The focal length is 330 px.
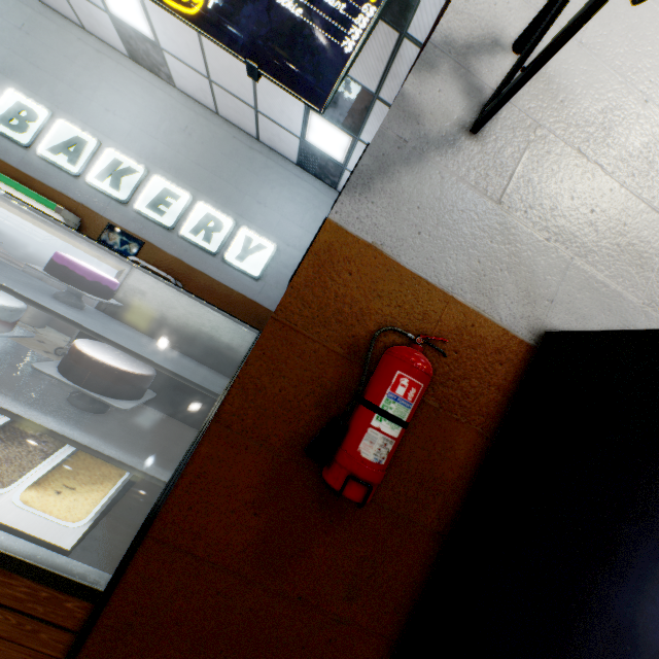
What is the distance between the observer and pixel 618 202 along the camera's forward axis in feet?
5.07

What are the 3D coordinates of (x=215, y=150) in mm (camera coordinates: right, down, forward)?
(-2216, -3480, 6418)

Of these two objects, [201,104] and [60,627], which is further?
[201,104]

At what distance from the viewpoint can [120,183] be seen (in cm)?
609

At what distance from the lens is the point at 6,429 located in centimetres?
154

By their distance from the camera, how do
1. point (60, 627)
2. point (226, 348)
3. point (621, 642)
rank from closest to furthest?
point (621, 642) → point (60, 627) → point (226, 348)

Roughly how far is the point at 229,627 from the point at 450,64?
2.39 meters

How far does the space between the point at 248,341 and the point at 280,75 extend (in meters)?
2.14

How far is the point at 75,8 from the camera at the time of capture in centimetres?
561

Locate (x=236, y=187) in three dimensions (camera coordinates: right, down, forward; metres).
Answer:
(-1.83, -2.78, 6.47)

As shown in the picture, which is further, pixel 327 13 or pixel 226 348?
pixel 327 13

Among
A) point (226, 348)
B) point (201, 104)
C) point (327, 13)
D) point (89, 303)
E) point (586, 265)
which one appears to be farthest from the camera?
point (201, 104)

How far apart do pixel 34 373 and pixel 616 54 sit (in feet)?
10.6

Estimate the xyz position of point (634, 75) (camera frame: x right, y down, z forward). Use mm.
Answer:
(1464, -1217, 1580)

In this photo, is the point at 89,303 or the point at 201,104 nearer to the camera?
the point at 89,303

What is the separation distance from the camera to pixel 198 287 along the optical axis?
6297 millimetres

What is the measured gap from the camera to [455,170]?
55.2 inches

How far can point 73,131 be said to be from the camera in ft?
19.6

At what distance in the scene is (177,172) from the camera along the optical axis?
6.29m

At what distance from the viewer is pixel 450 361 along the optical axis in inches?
54.1

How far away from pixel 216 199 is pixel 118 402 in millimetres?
5788

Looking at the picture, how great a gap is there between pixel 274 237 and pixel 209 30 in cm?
407

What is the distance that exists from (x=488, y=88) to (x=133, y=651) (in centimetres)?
258
